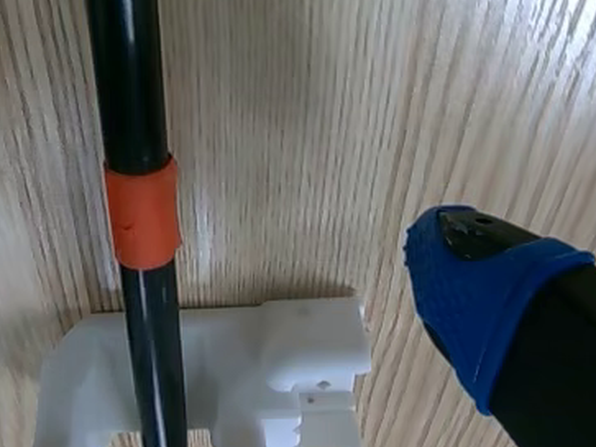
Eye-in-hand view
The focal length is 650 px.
the black charging rod at (117, 61) camera range (cm) = 10
est. distance the spot at (298, 204) to the spot at (151, 193) (cm) = 5
measured distance the black charging rod at (117, 61) to the spot at (17, 61) (cm) = 4
the spot at (421, 15) depth (cm) = 13
